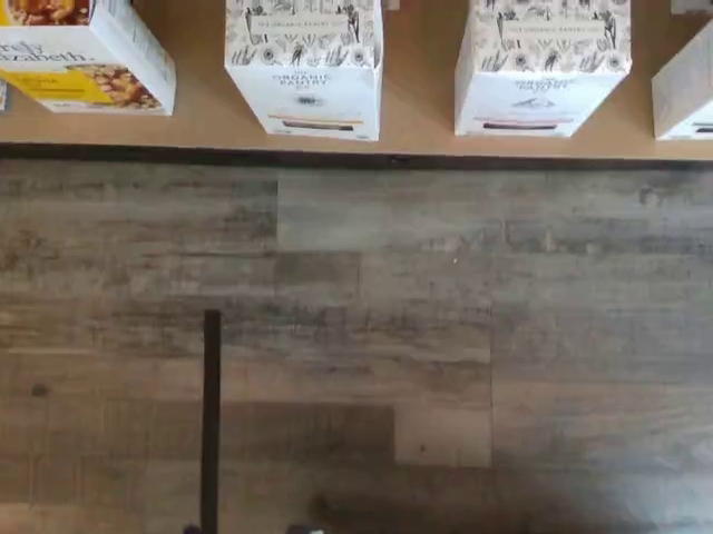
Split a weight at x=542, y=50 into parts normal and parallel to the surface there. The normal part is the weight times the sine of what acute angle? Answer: About 84 deg
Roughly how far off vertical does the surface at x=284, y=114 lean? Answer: About 1 deg
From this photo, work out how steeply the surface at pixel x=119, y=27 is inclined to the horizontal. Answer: About 89 deg
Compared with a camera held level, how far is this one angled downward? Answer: About 84 deg
